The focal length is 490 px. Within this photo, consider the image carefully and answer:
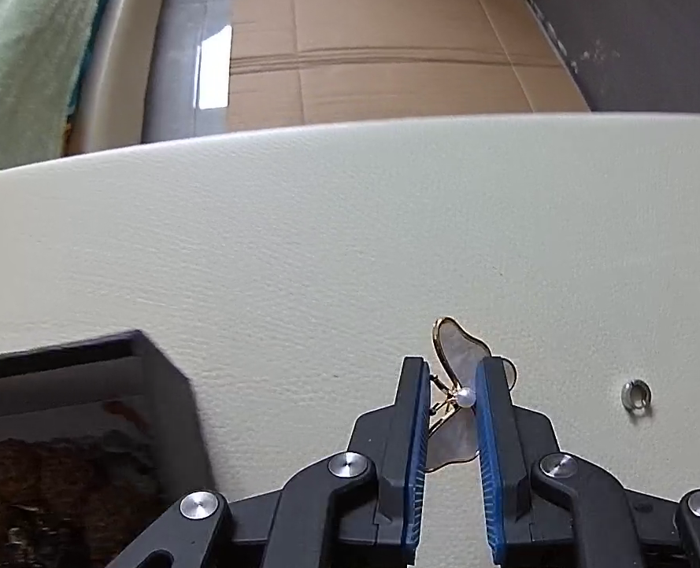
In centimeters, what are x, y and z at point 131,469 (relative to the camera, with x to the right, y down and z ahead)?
(-7.3, 6.0, 13.9)

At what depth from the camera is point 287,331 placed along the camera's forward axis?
171mm

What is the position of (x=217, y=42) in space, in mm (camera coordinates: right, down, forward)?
(-270, -444, 819)

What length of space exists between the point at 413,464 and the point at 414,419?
1.3 cm

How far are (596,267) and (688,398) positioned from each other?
7.4 cm

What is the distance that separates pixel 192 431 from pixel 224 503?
0.217 ft

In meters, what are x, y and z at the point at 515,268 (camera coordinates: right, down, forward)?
(0.066, -0.006, 0.188)

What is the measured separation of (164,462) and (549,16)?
1128 millimetres

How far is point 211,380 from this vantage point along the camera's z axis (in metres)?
0.162

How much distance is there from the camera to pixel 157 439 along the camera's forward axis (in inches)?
3.86

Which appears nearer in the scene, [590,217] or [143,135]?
[590,217]

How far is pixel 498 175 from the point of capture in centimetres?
20.5

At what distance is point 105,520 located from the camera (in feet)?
0.425

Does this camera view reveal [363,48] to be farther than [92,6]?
Yes

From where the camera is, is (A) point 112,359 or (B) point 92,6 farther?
(B) point 92,6

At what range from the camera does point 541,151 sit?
0.212 metres

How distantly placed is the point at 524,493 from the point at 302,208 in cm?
14.2

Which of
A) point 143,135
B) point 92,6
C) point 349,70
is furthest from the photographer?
point 349,70

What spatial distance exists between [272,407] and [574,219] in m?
0.150

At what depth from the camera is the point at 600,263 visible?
0.629 ft

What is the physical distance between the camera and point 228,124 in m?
0.749

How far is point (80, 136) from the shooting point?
392mm

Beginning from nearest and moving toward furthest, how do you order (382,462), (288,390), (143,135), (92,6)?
1. (382,462)
2. (288,390)
3. (92,6)
4. (143,135)
